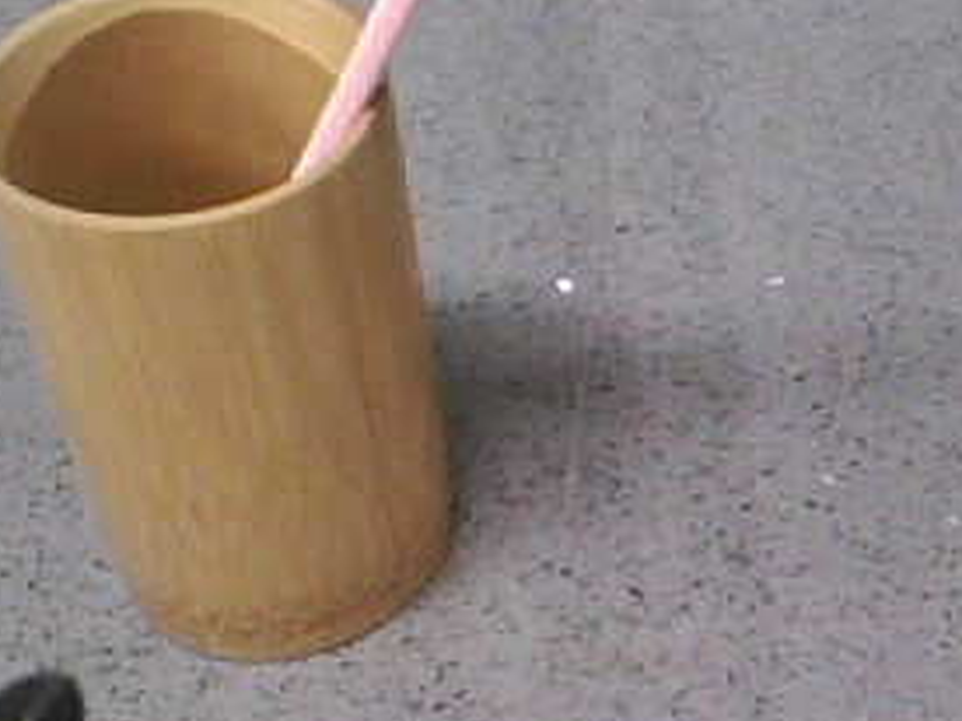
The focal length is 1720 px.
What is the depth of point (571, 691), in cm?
37.7
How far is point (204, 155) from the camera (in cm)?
37.5
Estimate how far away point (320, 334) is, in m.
0.320
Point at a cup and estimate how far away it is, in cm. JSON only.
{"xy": [229, 316], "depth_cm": 30.8}
